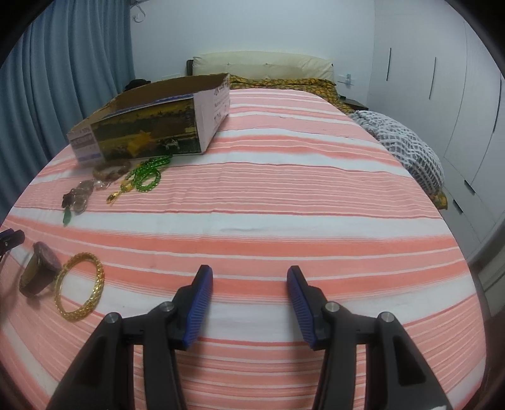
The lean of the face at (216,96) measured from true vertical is 8 deg.
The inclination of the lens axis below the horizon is 43 deg.
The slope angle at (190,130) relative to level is 89 deg.
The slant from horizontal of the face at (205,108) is 85 deg.
